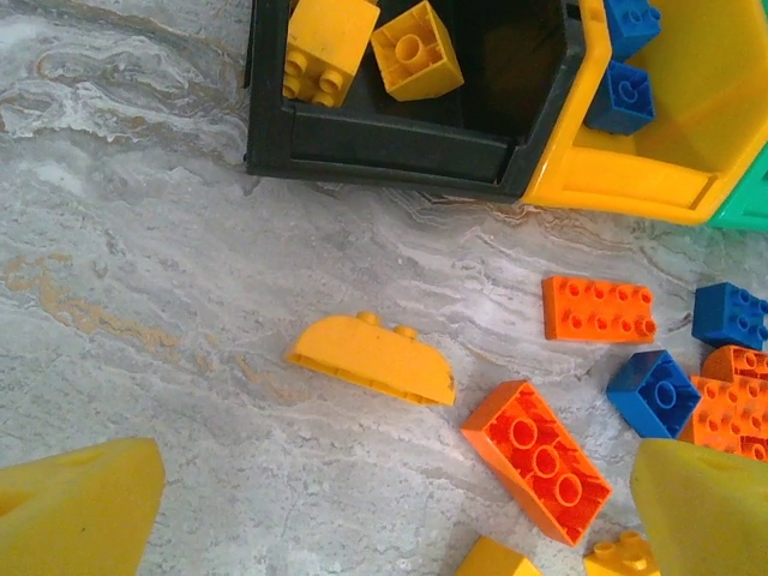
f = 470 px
Q1. Determine if the end effector, advanced 10 cm along its pointing direction, would still be short of the curved yellow lego near <351, 348>. Reply YES or NO.
A1. NO.

Q2. Determine if the end effector, advanced 7 cm along its pointing direction, would still be short of the orange brick near <593, 311>. Reply YES or NO.
A2. YES.

Q3. Determine if the end effector, advanced 21 cm along its pointing direction, would still be short of the yellow-orange container near <673, 171>. Reply YES or NO.
A3. NO.

Q4. Determine if the end effector, advanced 6 cm along its pointing direction, would still be short of the black container near <473, 143>. Reply YES or NO.
A4. YES.

Q5. Determine if the end effector, advanced 6 cm along its pointing direction, would still be short of the yellow brick near <329, 30>. Reply YES or NO.
A5. YES.

Q6. State the lateral offset of the orange brick near <593, 311> with respect to the gripper tips.
A6. Right: 10.0 cm.

Q7. How do I reposition the tool tip sideways and up or down so it's aimed at the yellow brick near <329, 30>?
A7. Left: 2.8 cm, then up: 8.4 cm.

